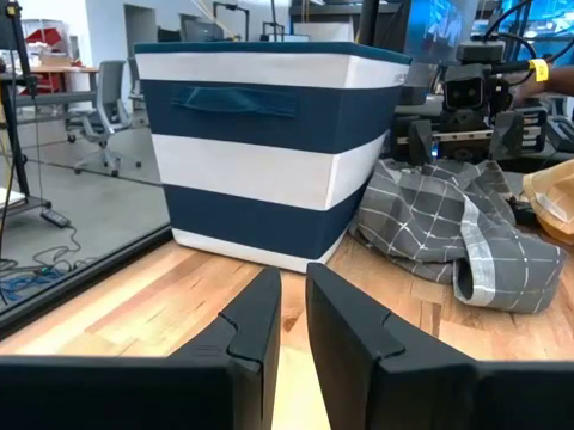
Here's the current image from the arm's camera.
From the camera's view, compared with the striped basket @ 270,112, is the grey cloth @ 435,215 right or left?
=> right
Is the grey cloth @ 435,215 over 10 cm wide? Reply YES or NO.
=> YES
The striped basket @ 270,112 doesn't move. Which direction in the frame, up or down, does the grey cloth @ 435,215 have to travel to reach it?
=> up
